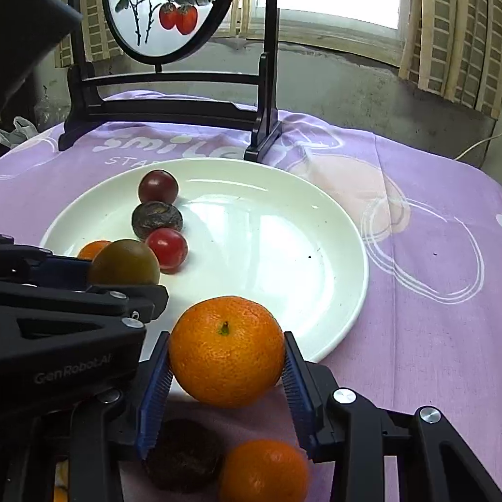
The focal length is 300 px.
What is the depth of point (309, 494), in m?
0.120
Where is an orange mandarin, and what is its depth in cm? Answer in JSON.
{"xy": [226, 350], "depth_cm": 9.3}
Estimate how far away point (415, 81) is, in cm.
58.7
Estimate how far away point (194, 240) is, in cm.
25.6
